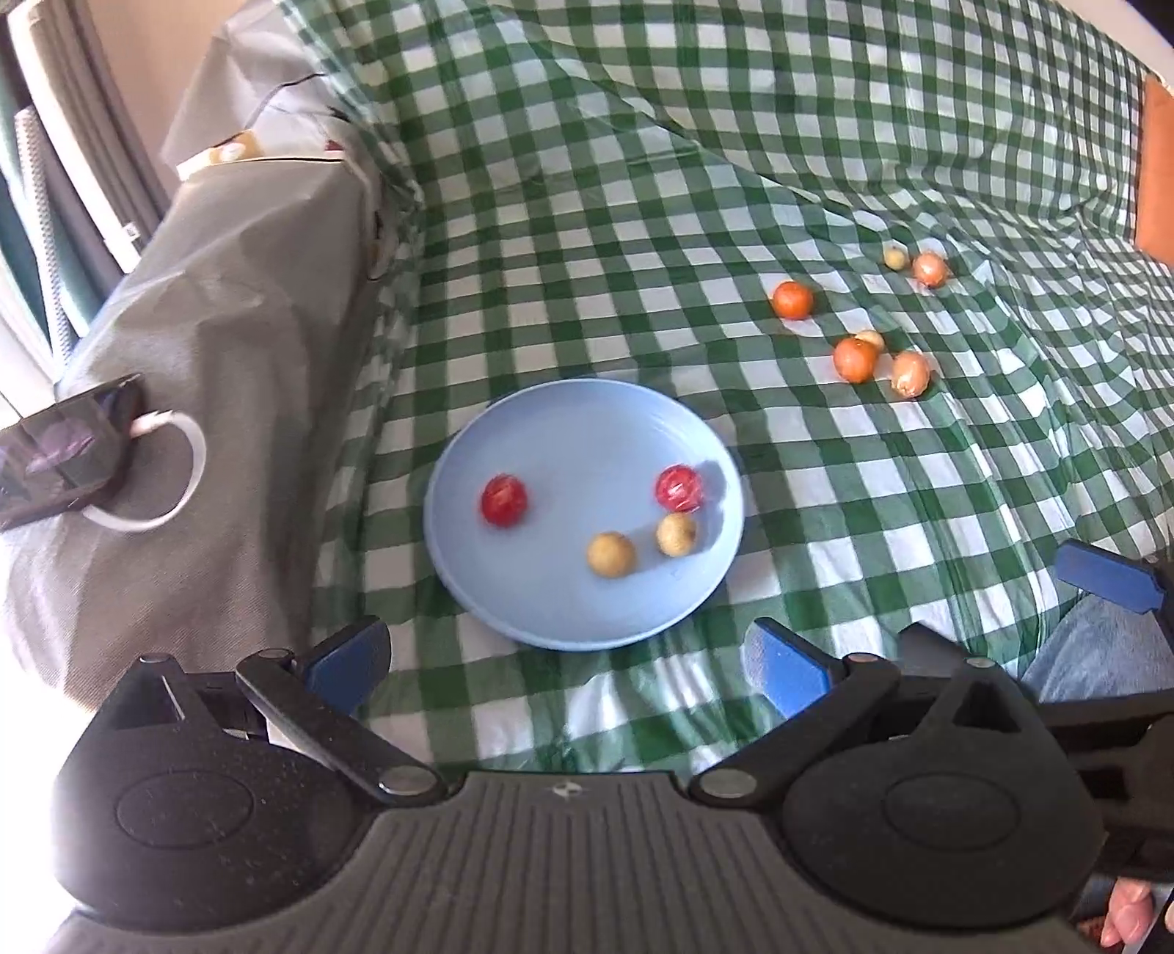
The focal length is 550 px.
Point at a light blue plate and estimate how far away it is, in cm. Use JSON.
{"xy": [588, 445], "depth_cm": 37.6}
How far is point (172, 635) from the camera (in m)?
0.200
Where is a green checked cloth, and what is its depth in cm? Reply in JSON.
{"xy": [613, 177], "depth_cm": 54.1}
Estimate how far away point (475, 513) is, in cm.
34.8
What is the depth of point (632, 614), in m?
0.307
